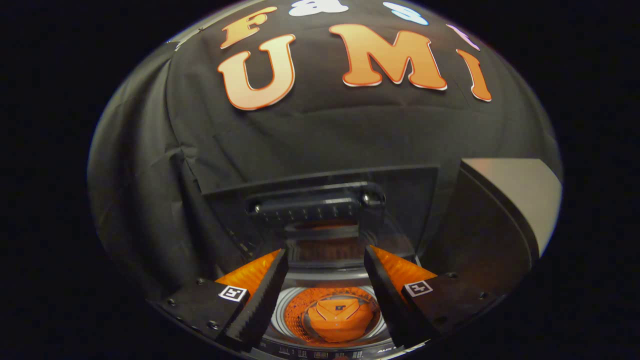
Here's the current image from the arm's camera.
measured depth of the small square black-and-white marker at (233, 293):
60 millimetres
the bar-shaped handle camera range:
217 millimetres
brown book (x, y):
not in the image
